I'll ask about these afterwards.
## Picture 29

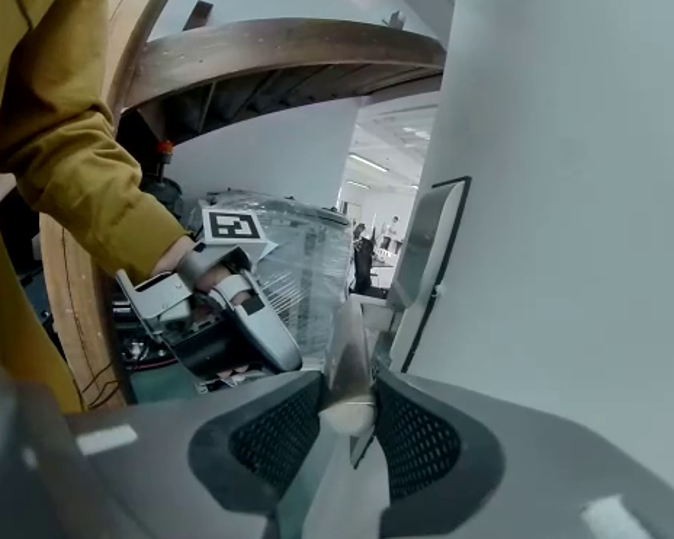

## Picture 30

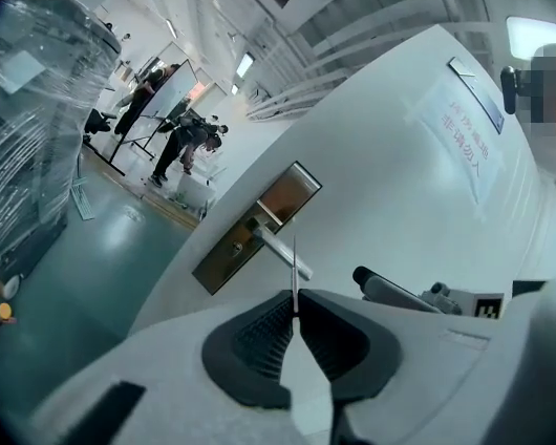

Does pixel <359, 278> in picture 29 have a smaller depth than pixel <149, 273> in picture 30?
No.

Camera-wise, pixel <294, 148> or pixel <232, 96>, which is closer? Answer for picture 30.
pixel <294, 148>

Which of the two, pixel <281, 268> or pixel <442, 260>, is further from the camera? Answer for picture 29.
pixel <281, 268>

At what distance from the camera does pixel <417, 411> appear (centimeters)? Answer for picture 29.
7.0

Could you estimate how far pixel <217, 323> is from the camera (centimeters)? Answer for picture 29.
20.1

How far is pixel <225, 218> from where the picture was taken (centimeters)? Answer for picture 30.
30.3

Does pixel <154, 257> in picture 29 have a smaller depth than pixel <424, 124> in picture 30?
Yes.

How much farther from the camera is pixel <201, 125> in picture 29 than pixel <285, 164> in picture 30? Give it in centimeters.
89.6

